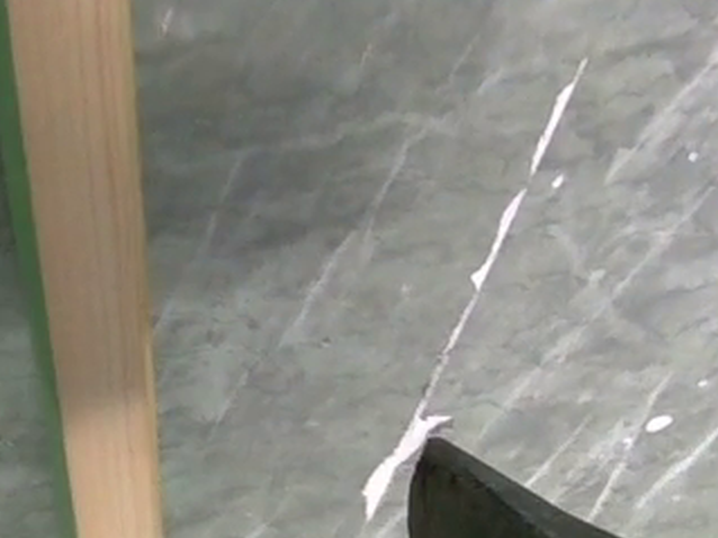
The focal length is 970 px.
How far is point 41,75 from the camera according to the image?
135mm

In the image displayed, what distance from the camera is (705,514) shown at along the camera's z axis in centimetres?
32.0

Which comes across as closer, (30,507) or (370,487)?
(30,507)

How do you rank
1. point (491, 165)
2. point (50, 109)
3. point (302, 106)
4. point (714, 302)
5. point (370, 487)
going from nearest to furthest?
point (50, 109) < point (302, 106) < point (491, 165) < point (370, 487) < point (714, 302)

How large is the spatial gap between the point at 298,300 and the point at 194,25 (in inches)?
2.40

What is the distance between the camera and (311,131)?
17.7 cm

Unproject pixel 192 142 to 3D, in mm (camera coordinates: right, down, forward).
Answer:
(-29, -21, 166)

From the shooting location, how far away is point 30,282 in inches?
6.16

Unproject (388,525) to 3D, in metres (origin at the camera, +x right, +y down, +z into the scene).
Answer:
(0.007, 0.064, 0.245)

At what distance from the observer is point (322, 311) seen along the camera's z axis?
0.654 ft

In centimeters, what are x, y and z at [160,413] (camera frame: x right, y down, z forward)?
(-4.0, 2.9, 19.0)

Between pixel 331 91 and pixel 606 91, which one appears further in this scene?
pixel 606 91

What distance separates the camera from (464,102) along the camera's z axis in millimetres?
192

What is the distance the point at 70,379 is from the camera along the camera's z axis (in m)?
0.162

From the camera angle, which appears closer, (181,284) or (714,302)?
(181,284)

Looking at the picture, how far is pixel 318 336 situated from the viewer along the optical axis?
202mm

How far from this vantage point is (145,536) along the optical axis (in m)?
0.188

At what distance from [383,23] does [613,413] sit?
0.137 meters

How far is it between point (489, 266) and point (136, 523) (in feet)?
0.303

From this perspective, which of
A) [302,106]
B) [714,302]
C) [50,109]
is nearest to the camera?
[50,109]

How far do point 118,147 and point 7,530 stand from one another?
0.088 m

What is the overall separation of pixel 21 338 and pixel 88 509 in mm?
37
